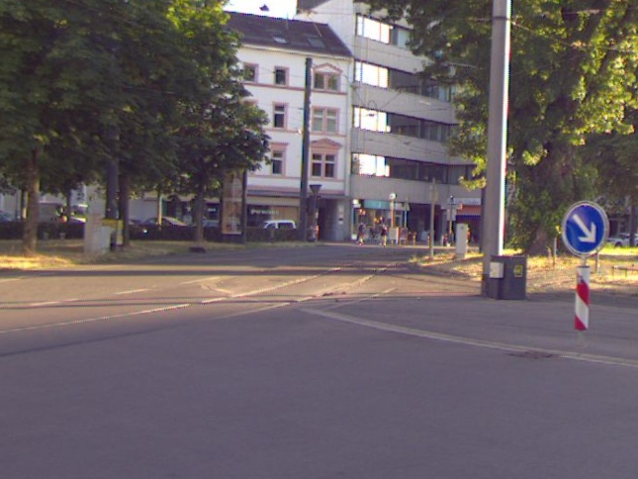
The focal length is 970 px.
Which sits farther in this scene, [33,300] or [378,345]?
[33,300]

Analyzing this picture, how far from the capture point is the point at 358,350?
10.8m

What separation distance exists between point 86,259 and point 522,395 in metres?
24.4

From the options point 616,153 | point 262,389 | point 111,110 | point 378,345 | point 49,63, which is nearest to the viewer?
point 262,389

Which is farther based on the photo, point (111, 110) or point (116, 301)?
point (111, 110)

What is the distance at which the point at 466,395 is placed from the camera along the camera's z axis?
8093 millimetres

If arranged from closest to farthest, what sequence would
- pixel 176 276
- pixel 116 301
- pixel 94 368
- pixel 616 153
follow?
pixel 94 368, pixel 116 301, pixel 176 276, pixel 616 153

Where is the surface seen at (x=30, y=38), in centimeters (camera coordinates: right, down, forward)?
(-781, -530, 2767)

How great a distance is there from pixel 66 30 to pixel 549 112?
1571cm

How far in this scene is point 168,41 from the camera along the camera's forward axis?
1523 inches

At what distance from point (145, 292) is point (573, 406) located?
12.3 m

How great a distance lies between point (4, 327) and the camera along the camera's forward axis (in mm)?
12806

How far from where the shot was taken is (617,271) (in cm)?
2655

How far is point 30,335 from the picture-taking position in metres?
12.0

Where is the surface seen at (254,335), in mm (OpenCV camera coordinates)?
(-769, 1132, 12225)

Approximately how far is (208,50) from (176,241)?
9212mm

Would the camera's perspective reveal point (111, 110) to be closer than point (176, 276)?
No

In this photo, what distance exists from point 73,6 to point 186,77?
10533 millimetres

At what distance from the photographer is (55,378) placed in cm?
890

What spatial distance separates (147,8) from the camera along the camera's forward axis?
3170cm

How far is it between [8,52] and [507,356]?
20932 mm

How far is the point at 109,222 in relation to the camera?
36879 millimetres

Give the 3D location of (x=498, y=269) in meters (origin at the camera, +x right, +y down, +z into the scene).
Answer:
(3.66, 0.59, 19.51)
